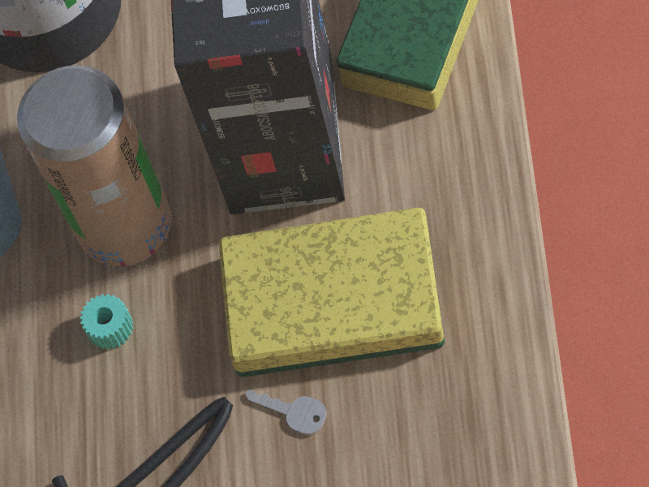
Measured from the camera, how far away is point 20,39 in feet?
3.759

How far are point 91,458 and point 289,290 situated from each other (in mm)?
135

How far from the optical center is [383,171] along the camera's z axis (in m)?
1.126

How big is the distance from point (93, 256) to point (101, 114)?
0.128 m

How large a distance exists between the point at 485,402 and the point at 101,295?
210mm

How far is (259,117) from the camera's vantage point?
1.030 metres

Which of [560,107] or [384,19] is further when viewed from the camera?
[560,107]

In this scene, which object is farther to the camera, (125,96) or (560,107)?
(560,107)

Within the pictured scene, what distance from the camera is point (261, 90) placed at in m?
1.006

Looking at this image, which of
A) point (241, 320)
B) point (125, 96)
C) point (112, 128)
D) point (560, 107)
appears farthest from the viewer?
point (560, 107)

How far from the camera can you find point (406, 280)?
107.1 centimetres

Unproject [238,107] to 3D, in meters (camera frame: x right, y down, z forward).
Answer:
(-0.042, -0.067, 1.019)

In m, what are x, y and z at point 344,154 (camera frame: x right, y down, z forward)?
(0.011, -0.048, 1.133)

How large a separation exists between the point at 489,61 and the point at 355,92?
0.076m

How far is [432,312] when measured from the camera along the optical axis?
1061 millimetres

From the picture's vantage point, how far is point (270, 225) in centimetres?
112.1

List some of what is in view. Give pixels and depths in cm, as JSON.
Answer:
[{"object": "can", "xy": [95, 165], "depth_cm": 101.3}, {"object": "gear", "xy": [105, 312], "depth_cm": 110.1}]

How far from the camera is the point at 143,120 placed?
1.158 m
